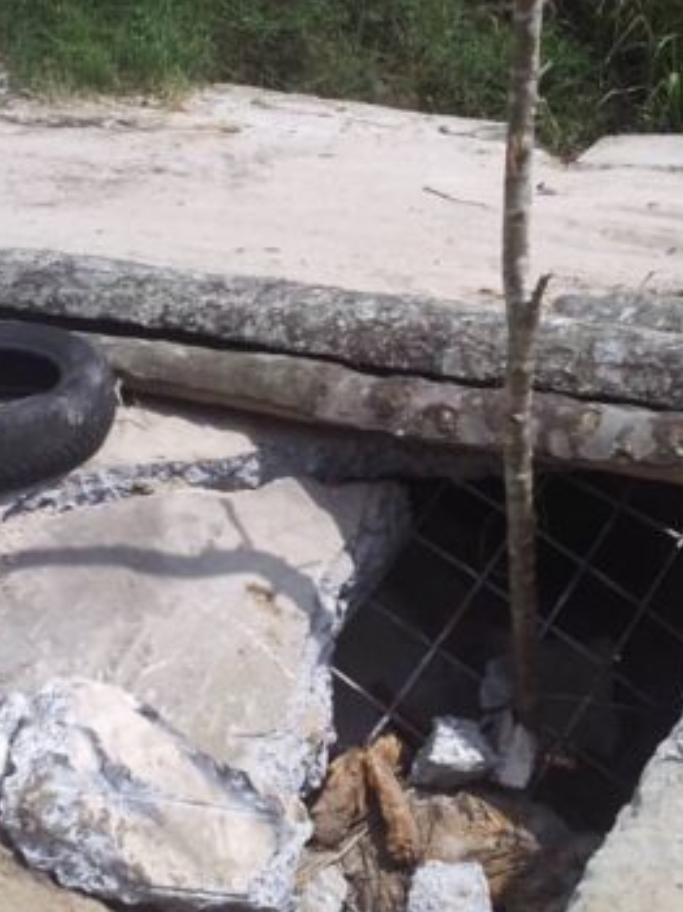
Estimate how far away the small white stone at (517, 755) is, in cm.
410.5
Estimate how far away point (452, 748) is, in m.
4.074
